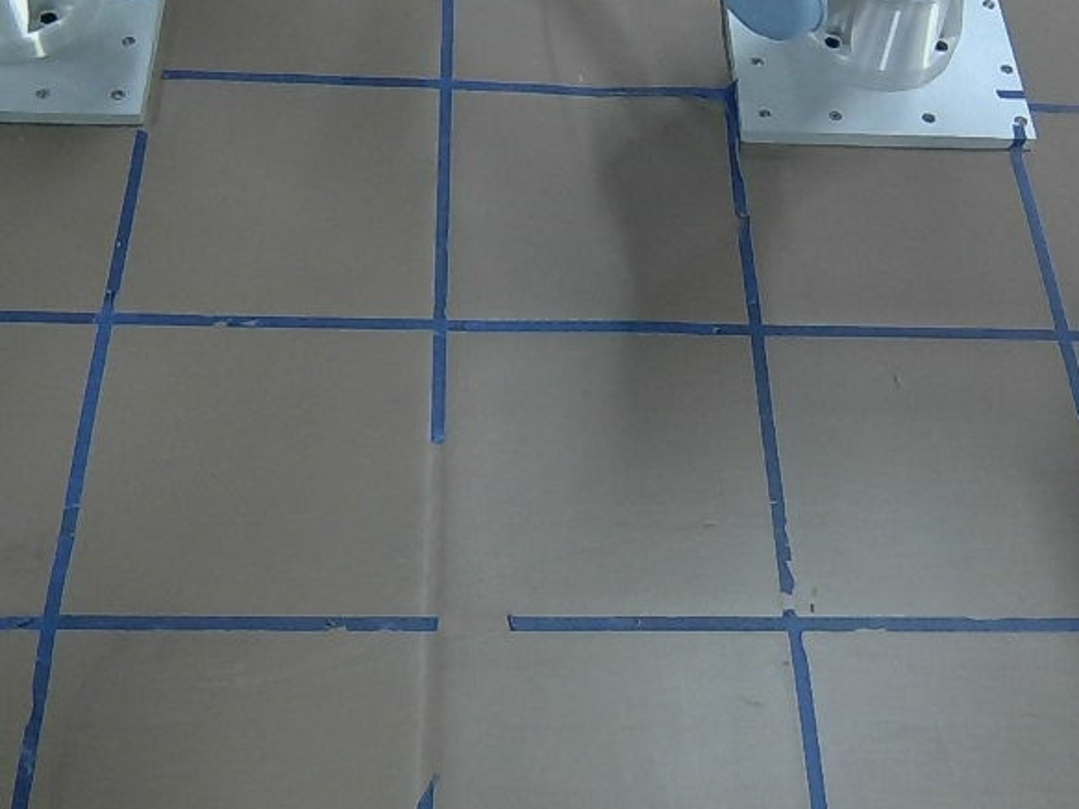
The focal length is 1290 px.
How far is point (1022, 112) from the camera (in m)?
1.096
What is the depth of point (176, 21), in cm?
111.2
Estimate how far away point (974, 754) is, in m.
0.828
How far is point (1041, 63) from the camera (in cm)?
114.0
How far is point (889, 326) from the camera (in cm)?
99.0
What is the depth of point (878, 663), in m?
0.855
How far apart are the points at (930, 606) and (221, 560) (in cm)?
48.1
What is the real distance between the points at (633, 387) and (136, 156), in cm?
44.6
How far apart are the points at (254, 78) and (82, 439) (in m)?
0.362
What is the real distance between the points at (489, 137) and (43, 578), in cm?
49.2
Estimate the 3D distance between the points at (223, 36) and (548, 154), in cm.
30.6
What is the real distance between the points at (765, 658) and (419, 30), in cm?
61.4
